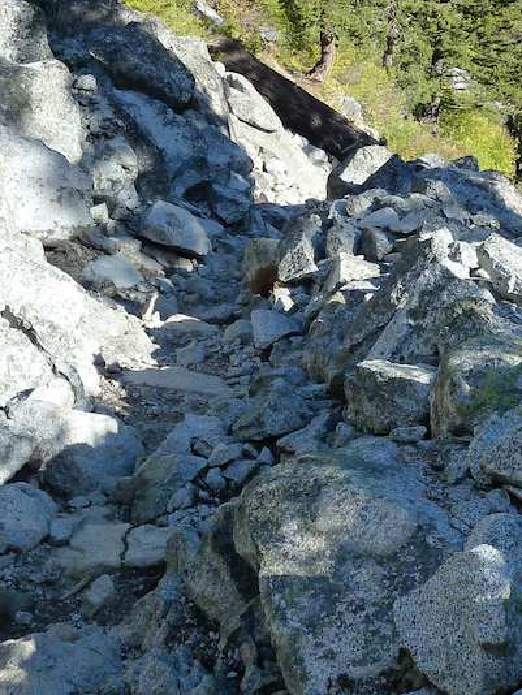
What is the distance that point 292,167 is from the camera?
53.3 feet

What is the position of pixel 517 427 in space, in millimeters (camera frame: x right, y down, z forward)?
(1360, 410, 5068)

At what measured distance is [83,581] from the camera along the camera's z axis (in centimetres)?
612

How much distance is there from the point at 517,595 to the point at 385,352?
3386 mm

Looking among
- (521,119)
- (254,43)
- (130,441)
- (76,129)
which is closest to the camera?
(130,441)

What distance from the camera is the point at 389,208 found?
36.3 ft

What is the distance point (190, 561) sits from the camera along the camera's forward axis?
546 centimetres

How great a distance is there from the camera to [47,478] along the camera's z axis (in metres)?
7.10

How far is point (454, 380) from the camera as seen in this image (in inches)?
224

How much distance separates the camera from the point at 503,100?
3058cm

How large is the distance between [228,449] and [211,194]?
23.4 ft

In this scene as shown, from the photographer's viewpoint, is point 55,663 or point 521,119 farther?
point 521,119

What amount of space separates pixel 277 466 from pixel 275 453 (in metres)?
1.62

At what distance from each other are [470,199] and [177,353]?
15.8 feet

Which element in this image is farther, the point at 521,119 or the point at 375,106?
the point at 521,119

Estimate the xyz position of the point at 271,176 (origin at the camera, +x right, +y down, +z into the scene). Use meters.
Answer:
(0.17, -2.86, 15.44)

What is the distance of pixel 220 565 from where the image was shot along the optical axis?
205 inches

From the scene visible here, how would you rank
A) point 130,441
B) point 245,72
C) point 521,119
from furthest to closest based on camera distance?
point 521,119 → point 245,72 → point 130,441

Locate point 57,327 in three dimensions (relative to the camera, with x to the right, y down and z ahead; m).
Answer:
(-1.86, -0.21, 8.69)

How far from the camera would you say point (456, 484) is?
17.1 ft

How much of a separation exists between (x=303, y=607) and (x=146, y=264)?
24.3 ft

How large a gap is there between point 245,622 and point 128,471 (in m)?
2.74
